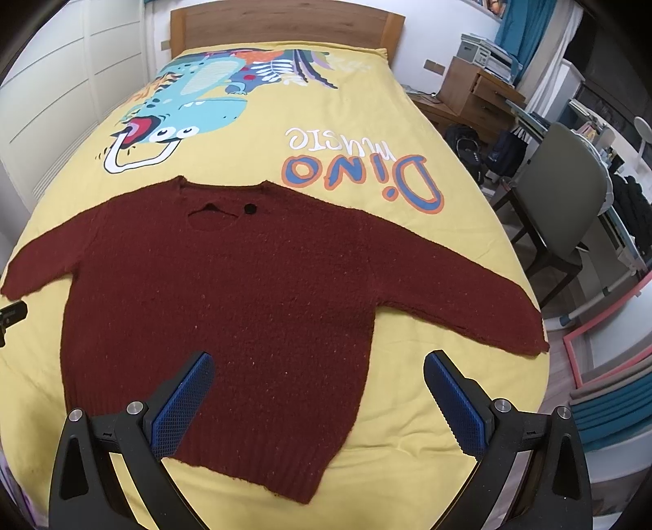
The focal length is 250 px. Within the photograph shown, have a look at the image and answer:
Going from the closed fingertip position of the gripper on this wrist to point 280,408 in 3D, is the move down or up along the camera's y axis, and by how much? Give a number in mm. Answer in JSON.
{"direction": "down", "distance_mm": 112}

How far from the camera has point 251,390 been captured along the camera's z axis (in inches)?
10.39

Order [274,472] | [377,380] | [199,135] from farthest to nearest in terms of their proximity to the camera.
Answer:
[199,135], [377,380], [274,472]

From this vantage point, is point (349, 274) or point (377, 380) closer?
point (377, 380)

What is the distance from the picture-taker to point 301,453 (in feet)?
0.768

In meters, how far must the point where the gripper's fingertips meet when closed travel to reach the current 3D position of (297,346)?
0.179

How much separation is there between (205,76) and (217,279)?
3.728 ft

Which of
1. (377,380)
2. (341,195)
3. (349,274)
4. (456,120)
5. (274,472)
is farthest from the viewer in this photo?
(456,120)

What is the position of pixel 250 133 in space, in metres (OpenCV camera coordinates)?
(-0.177, -0.362, 0.535)

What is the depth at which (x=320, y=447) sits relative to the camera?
0.241 m

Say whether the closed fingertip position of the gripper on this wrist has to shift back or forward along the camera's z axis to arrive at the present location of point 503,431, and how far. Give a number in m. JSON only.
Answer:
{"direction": "back", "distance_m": 0.078}

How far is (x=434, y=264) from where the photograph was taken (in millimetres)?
389

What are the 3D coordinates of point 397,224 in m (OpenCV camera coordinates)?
(0.131, -0.094, 0.417)

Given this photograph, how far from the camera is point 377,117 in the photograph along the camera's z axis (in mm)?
704

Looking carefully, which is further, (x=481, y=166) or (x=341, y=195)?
(x=481, y=166)

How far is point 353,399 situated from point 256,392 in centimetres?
11.4

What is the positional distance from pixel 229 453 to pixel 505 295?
0.504 meters

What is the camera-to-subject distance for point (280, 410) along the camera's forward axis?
257mm

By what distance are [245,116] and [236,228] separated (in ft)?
1.493

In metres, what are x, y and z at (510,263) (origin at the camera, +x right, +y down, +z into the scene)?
(0.421, -0.033, 0.446)

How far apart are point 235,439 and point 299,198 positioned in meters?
0.368

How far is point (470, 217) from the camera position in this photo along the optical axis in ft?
1.618

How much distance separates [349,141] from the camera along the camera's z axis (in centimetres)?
57.0

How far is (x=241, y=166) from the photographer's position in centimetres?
45.8

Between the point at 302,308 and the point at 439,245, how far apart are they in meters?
0.268

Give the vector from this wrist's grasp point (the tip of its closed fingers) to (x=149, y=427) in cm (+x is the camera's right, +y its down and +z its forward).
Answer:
(-5.4, 1.0, -7.5)

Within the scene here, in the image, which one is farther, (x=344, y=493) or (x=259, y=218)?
(x=259, y=218)
